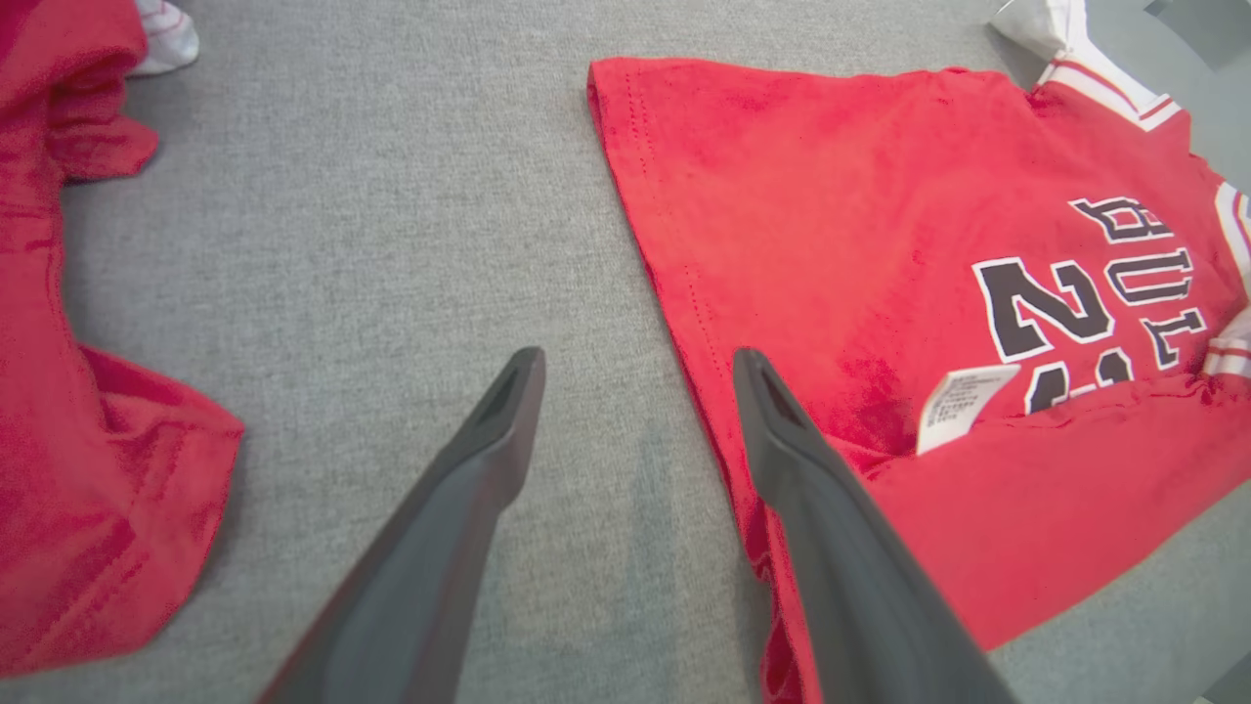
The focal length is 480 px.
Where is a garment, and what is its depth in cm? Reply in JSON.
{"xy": [914, 226], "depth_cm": 20.2}
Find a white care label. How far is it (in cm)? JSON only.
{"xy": [966, 389], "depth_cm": 13.6}
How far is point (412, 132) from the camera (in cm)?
16.4
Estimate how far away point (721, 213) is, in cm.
18.0
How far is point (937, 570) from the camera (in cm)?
14.7
